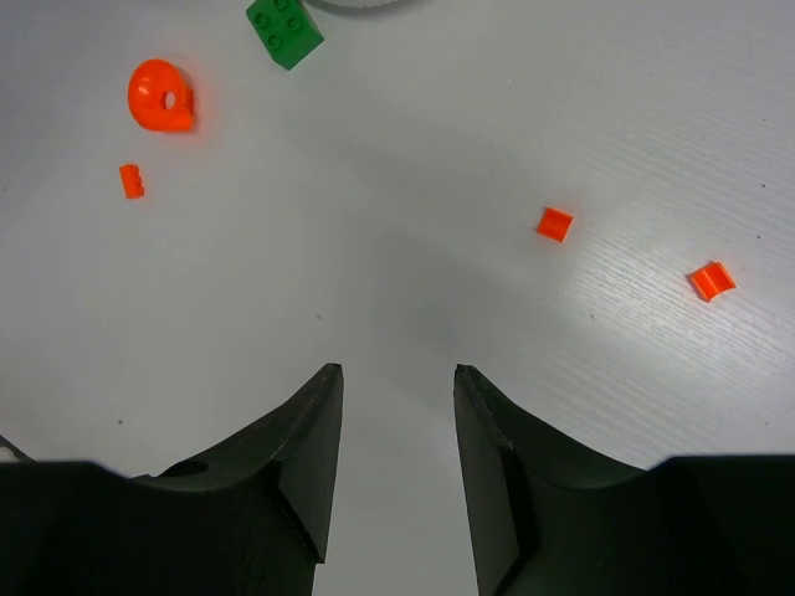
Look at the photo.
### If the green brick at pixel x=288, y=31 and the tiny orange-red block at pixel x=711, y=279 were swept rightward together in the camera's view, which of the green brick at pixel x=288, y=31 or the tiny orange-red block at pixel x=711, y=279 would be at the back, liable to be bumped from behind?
the green brick

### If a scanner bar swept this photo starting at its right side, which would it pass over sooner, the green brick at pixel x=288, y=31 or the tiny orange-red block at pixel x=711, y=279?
the tiny orange-red block

